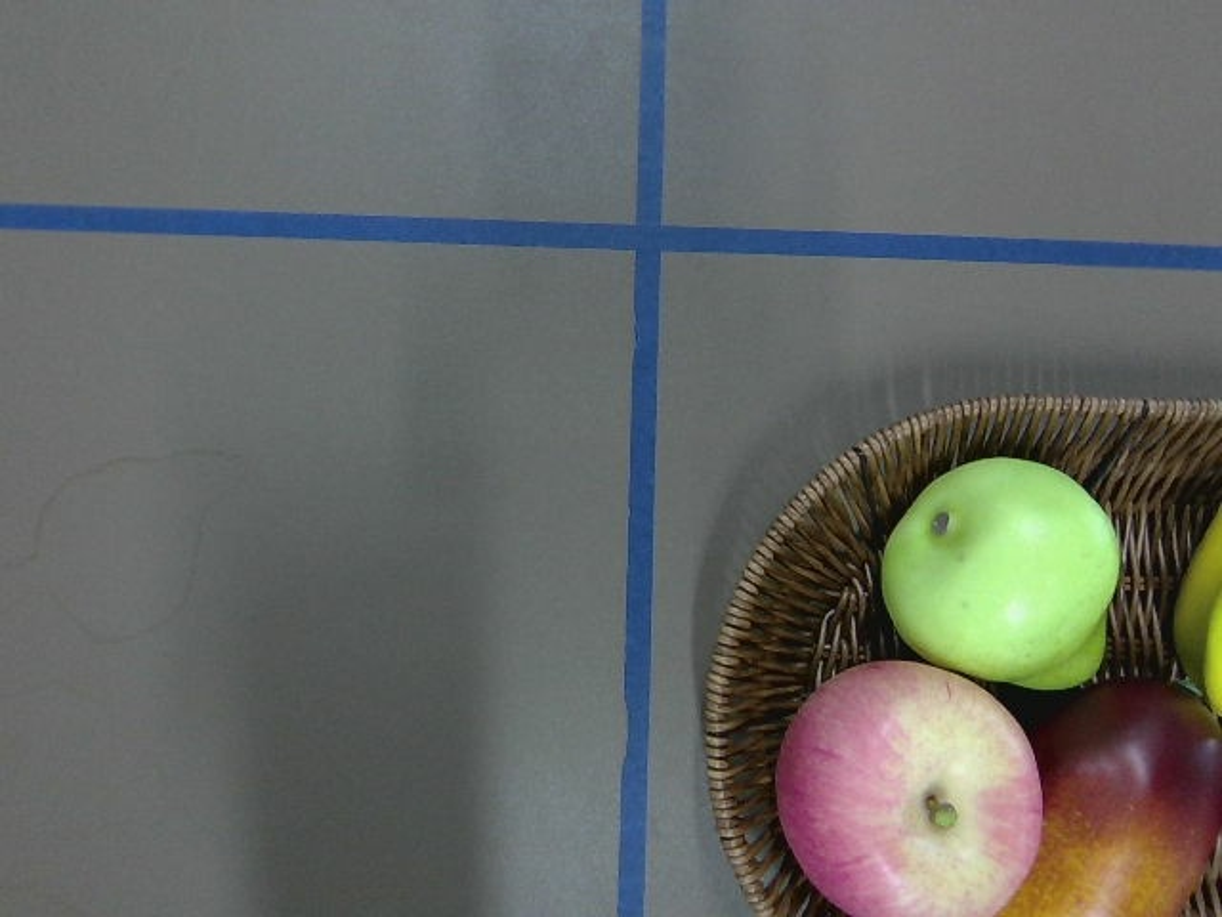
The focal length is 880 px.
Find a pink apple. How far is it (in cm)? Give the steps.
Position in the image: (911, 791)
Edges: (776, 789), (1041, 789)
Span in pixels = 1041 - 776 = 265 px
Real span ~ 8.1 cm
Distance = focal length * real span / span in pixels = 880 * 8.1 / 265 = 26.9 cm
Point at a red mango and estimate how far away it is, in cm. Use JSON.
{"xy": [1127, 805], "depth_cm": 27.8}
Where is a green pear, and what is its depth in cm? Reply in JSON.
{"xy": [1003, 566], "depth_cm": 28.0}
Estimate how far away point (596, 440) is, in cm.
34.5
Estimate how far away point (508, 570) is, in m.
0.341
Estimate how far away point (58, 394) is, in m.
0.338
